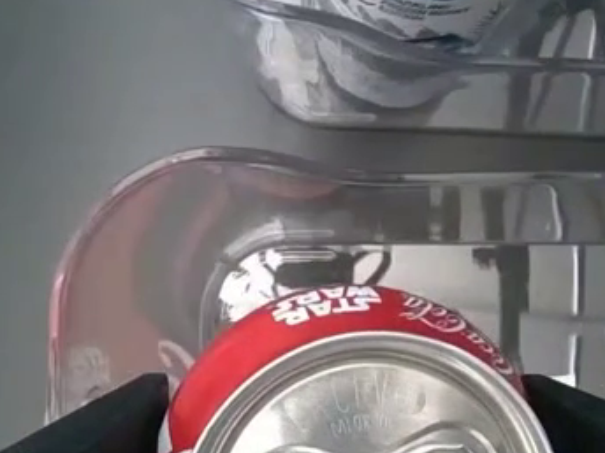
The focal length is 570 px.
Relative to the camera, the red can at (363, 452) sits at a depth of 7.7 cm.
